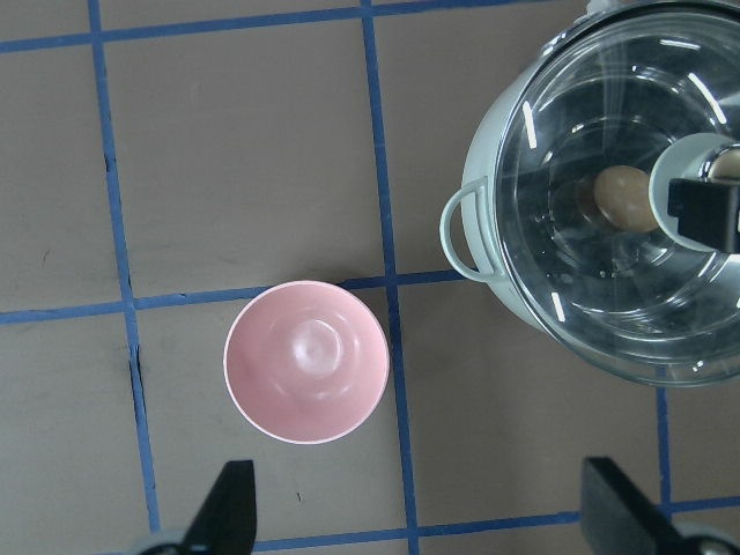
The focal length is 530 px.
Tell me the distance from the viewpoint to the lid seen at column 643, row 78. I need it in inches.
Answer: Around 15.7 in
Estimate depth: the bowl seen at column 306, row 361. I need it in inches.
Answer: Around 18.9 in
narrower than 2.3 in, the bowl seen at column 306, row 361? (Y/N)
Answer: N
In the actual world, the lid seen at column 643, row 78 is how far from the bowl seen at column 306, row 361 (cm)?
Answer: Around 35.4 cm
